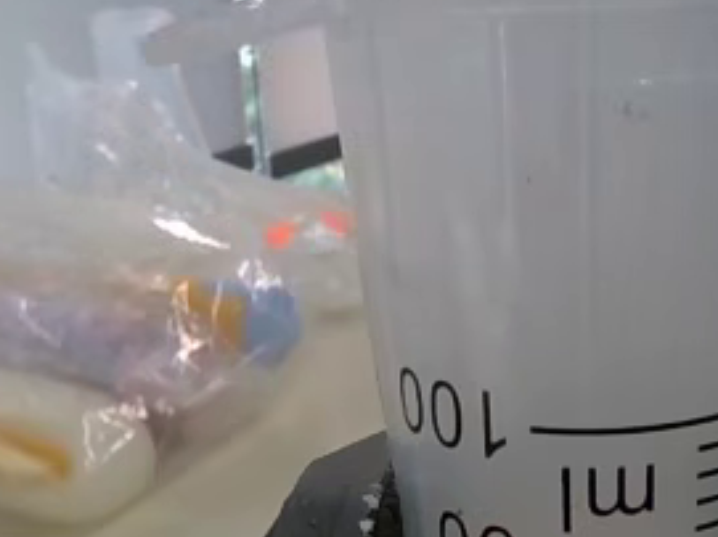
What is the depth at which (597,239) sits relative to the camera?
6.5 centimetres

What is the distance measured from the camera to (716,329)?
65mm

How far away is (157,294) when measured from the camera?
406 mm

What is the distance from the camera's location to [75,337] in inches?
15.27

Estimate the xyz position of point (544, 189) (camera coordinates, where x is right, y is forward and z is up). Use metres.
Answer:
(0.012, 0.065, 0.005)

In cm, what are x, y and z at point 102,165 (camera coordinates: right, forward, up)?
(-12.0, 52.1, 4.8)

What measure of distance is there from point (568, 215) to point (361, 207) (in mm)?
16

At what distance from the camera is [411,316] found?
0.07m

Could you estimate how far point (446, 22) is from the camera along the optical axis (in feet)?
0.22

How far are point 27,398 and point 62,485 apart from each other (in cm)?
3.7

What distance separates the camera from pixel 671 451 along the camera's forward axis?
0.07m

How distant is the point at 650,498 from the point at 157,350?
1.079ft

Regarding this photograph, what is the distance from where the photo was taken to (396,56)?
0.07 meters

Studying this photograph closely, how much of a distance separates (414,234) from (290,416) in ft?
1.07

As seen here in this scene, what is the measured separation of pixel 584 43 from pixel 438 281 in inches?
0.70

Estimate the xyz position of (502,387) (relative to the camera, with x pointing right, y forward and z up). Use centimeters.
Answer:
(0.9, 6.8, -0.8)

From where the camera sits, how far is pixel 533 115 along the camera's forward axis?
0.07 meters
